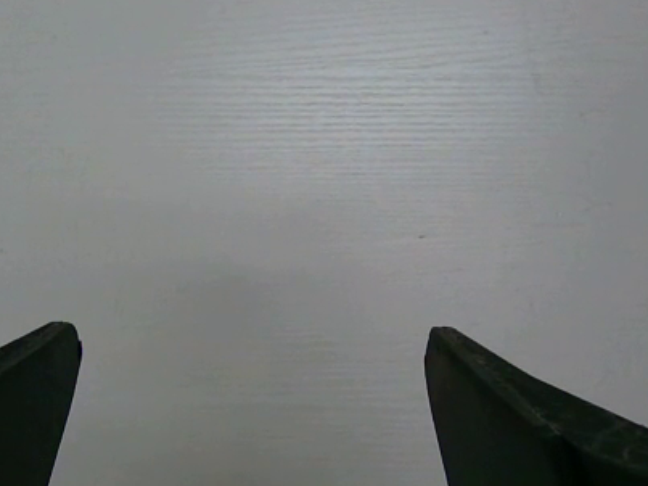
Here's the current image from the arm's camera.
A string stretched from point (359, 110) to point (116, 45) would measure 14.7 cm.
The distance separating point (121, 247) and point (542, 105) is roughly 25.9 cm.
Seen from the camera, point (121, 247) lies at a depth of 36.5 cm.
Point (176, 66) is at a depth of 36.7 cm.
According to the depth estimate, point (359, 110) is 37.3 cm from the camera.
